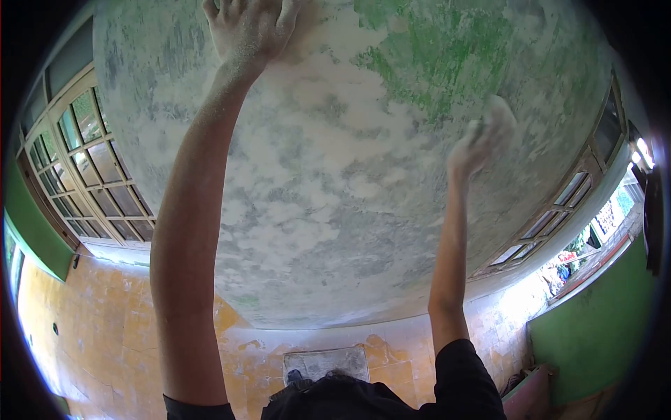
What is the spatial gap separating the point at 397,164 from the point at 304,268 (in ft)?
1.430

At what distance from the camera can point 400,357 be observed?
1.531 metres

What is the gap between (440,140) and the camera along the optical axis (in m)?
0.329

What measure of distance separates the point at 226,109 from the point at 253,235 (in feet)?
1.196

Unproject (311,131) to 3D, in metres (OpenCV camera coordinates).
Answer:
(-0.032, -0.133, 0.300)

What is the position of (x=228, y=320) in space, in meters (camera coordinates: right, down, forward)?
(-0.888, 0.843, 1.516)

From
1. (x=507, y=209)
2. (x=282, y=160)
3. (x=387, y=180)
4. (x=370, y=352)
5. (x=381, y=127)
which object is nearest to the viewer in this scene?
(x=381, y=127)

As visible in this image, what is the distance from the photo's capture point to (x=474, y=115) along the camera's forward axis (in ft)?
0.929

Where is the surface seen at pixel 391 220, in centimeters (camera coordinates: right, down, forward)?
(14.0, -0.1, 50.6)

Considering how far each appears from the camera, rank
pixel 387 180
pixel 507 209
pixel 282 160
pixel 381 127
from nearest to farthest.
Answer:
pixel 381 127 < pixel 282 160 < pixel 387 180 < pixel 507 209

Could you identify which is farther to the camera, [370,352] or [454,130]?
[370,352]

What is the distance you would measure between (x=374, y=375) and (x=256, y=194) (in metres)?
1.760

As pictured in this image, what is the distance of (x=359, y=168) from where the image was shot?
1.214 feet

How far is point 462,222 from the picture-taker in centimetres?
35.4

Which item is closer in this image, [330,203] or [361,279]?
[330,203]

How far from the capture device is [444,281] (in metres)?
0.349

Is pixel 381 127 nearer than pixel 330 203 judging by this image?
Yes

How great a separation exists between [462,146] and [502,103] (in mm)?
128

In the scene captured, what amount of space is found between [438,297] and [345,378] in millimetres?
433

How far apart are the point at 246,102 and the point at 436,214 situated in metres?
0.487

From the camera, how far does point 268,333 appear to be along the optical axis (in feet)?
5.032

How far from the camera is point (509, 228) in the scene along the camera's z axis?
0.643 m

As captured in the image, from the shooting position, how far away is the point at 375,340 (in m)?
1.648
